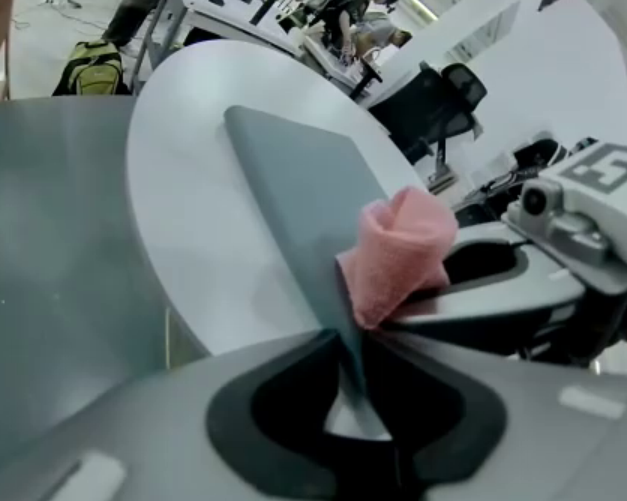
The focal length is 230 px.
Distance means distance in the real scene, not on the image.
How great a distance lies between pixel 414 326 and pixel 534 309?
0.187 ft

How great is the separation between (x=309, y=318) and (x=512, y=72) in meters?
3.409

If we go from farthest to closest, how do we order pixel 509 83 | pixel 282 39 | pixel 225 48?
pixel 509 83, pixel 282 39, pixel 225 48

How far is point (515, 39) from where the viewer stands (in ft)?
4.372

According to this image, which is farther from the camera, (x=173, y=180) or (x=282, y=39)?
(x=282, y=39)

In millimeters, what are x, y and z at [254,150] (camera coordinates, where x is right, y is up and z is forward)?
(-38, 61, 132)

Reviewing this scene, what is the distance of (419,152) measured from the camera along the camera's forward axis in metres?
1.000

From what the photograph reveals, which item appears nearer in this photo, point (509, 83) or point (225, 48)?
point (225, 48)

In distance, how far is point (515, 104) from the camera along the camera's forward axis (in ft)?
5.372

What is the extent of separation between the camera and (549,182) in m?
0.090

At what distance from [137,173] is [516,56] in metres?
3.569

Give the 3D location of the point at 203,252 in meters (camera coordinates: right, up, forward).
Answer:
(-0.049, -0.002, 0.097)

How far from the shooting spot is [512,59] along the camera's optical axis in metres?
1.459

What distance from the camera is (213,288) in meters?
0.095

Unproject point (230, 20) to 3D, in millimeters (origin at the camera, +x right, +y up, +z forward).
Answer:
(-401, 955, 659)

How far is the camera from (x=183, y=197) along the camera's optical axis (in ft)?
0.325

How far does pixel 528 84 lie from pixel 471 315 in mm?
3344

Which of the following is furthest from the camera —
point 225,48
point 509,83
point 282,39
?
point 509,83

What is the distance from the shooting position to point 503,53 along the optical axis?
149.5 centimetres

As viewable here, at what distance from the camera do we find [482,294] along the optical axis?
0.090 meters

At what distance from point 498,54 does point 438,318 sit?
3.485 metres

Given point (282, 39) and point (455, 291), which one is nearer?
point (455, 291)

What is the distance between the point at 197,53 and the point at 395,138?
4.727ft
